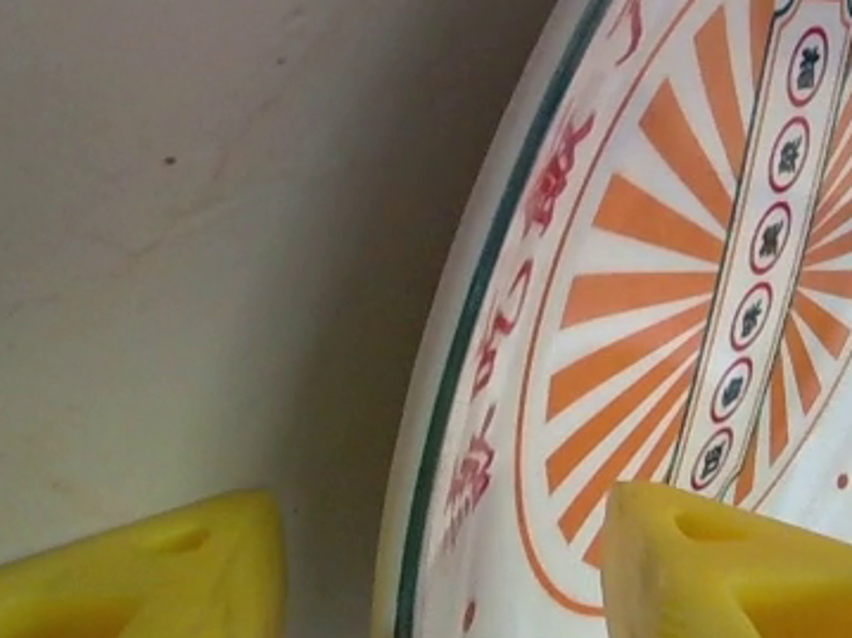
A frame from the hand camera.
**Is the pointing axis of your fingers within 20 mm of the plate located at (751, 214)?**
no

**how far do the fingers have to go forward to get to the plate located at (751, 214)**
59 mm

